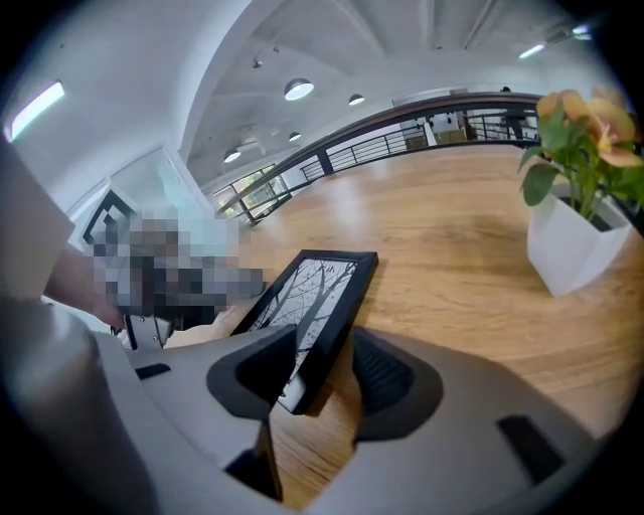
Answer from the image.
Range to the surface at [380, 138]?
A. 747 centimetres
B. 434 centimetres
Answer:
B. 434 centimetres
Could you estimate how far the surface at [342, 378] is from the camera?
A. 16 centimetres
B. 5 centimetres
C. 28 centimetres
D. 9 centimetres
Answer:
D. 9 centimetres
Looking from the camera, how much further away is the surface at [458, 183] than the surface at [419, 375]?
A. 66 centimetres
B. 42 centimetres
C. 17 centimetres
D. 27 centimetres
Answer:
C. 17 centimetres
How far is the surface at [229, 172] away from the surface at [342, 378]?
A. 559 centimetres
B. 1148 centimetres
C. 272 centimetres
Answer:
A. 559 centimetres
